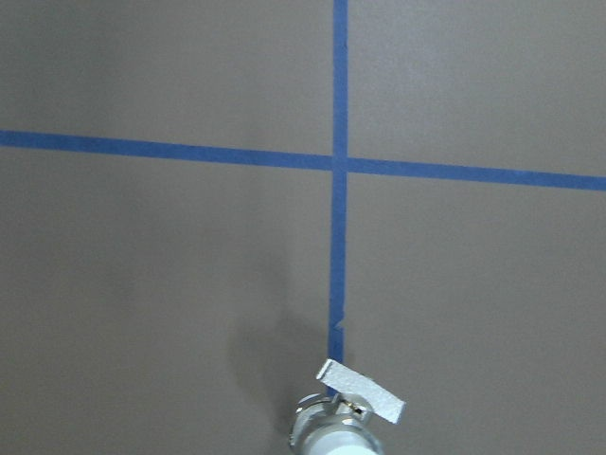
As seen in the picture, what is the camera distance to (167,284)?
29.7cm

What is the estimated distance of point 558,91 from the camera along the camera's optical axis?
0.337 meters

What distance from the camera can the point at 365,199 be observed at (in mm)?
315

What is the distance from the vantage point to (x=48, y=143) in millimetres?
301

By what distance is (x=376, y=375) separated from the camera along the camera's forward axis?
30.1cm

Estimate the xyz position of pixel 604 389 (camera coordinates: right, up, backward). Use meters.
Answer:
(0.215, -0.114, -0.312)

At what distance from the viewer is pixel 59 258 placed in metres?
0.293

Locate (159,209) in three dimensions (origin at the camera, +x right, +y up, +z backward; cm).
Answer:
(-9.9, 1.4, -30.2)

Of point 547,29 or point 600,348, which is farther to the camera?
point 547,29

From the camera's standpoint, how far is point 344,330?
11.89 inches

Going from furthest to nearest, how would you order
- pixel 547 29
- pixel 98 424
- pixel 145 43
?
pixel 547 29
pixel 145 43
pixel 98 424

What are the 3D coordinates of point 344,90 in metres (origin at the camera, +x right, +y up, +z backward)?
(0.030, 0.102, -0.325)

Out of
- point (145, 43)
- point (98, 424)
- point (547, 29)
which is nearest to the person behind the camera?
point (98, 424)

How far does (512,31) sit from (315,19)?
0.505ft

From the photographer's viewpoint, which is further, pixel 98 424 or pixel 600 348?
pixel 600 348

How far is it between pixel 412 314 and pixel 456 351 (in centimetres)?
4.0

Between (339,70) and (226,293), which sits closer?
(226,293)

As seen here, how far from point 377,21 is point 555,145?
16.4 centimetres

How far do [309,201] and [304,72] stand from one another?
0.315ft

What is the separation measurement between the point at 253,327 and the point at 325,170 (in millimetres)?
121

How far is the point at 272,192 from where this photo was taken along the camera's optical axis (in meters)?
0.310

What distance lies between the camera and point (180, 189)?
30.5 centimetres

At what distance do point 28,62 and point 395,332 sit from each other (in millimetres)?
318
